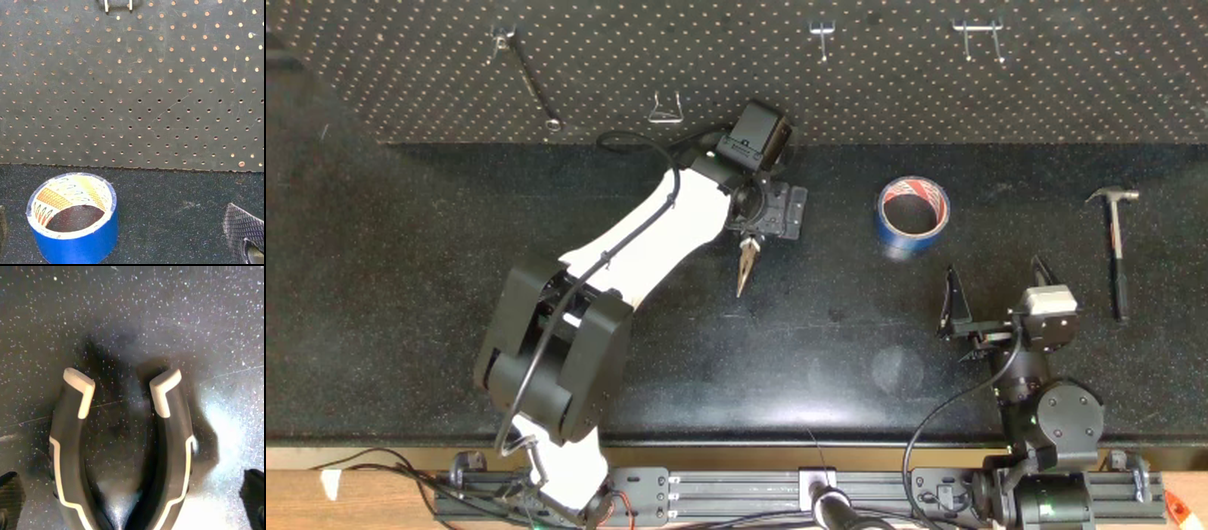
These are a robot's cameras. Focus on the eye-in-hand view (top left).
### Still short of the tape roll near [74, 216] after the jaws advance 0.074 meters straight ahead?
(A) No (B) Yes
B

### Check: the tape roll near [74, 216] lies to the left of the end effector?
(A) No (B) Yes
B

